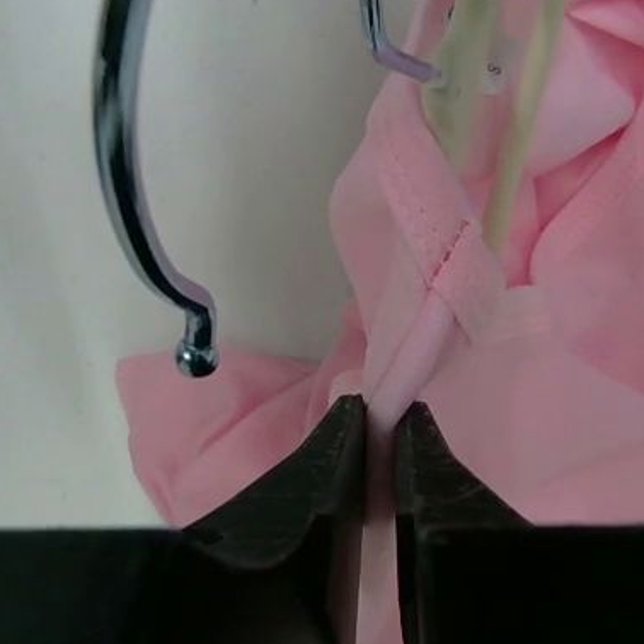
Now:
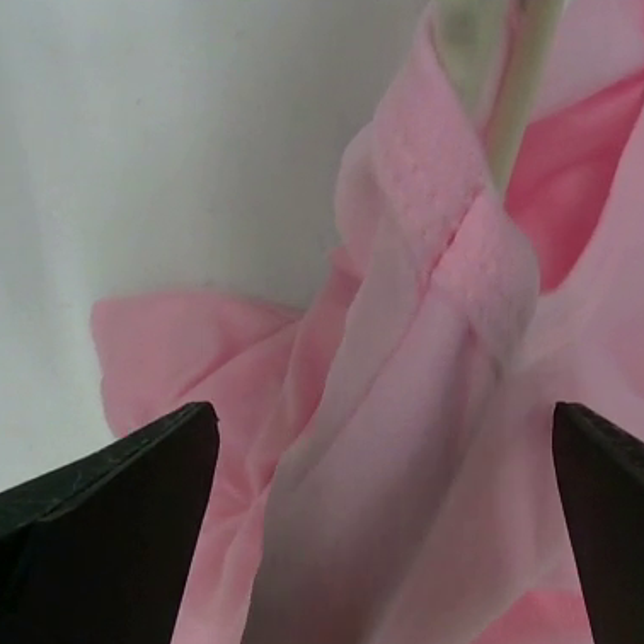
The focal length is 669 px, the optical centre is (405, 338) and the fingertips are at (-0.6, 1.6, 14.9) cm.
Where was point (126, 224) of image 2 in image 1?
[145, 285]
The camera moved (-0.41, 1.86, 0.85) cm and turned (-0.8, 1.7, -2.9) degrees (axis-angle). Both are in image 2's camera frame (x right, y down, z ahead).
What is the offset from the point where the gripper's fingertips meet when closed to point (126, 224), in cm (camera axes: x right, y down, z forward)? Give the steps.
In image 1: (145, 285)
Lens distortion: small
Corrected for the turn = (145, 285) rotated by (0.8, -1.7, 2.9) degrees = (125, 261)
Disparity in y = 261 - 224 = 37 px
Pixels from centre = 261 - 338 = -77 px
Depth = (focal length × move down - pixels from centre × move ahead) / disparity = (669 × 1.86 - (-77) × 0.85) / 37 = (1244.34 - (-65.45)) / 37 = 1309.79 / 37 = 35.4 cm
Right of the camera = (x - centre x) × depth / focal length = (126 - 405) × 35.4 / 669 = -14.8 cm
Down from the camera = (y - centre y) × depth / focal length = (224 - 338) × 35.4 / 669 = -6.0 cm
From the fingertips = (right, down, depth) - fingertips = (-14.8, -6.0, 35.4) - (-0.6, 1.6, 14.9) = (-14.2, -7.6, 20.5) cm
Is that point where the fingertips would close? no
